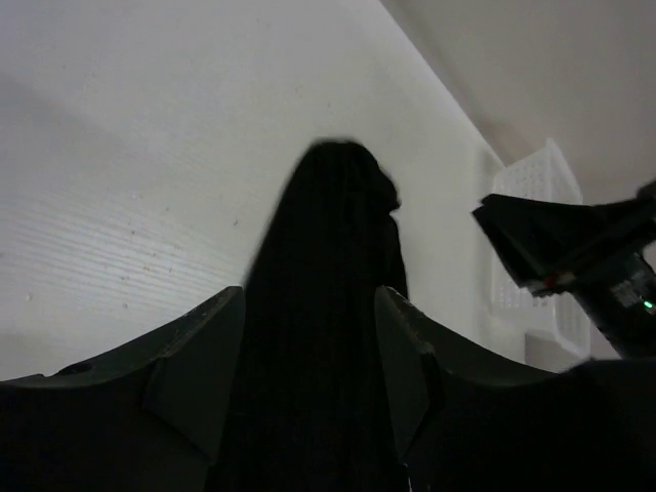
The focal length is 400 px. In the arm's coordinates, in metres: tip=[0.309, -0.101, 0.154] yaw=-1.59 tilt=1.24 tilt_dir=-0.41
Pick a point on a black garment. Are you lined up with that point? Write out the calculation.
Black garment: at (309, 422)
Where the gripper would land if lowered vertically: (140, 309)
Error right in the picture ~ 0.146 m
Error up in the picture ~ -0.091 m
Picture right, in the arm's axes = (cos(yaw), sin(yaw)) = (cos(-1.59), sin(-1.59)) = (-0.019, -1.000)
Picture up, in the arm's axes = (-sin(yaw), cos(yaw)) = (1.000, -0.019)
Move = error right * picture right + error up * picture up = 0.146 * (-0.019, -1.000) + (-0.091) * (1.000, -0.019) = (-0.094, -0.144) m
Goal = tip + move = (0.309, -0.101) + (-0.094, -0.144) = (0.215, -0.245) m
Distance to move = sqrt((-0.094)**2 + (-0.144)**2) = 0.172 m
Lined up (within 0.02 m)? 0.172 >= 0.02, so no
